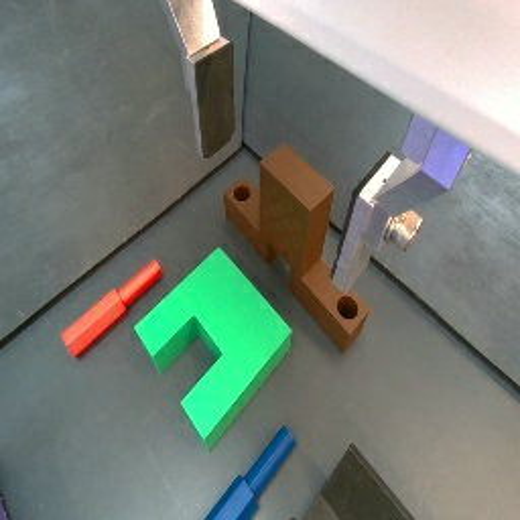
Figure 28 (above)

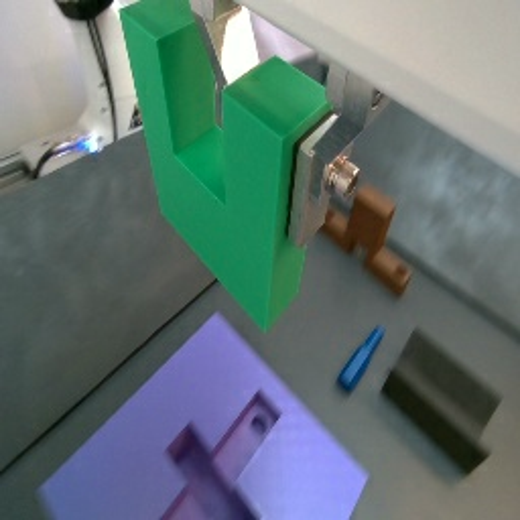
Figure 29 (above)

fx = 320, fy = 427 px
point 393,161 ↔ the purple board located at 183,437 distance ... 53.6 cm.
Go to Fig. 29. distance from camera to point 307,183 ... 11.6 cm.
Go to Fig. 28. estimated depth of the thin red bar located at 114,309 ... 30.5 cm.
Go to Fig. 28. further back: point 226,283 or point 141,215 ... Point 141,215.
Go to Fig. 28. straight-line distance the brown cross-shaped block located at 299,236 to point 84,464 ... 22.8 cm.
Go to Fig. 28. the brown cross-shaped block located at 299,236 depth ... 27.6 cm.
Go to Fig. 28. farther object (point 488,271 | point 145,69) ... Point 145,69.
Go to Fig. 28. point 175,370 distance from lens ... 29.4 cm.
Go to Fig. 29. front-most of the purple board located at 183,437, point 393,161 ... The purple board located at 183,437.
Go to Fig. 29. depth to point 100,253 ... 42.0 cm.
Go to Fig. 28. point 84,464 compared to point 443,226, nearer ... Point 84,464.
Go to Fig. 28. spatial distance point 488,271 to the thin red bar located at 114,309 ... 35.3 cm.
